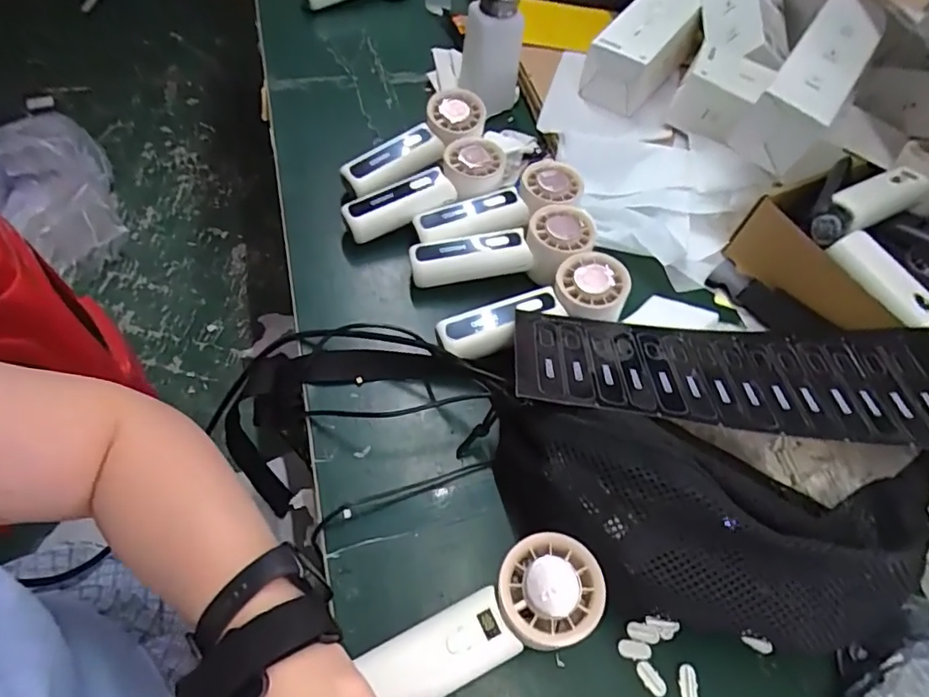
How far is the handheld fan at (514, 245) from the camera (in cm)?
47.8
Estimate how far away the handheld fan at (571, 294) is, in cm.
43.7
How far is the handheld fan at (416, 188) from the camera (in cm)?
51.4
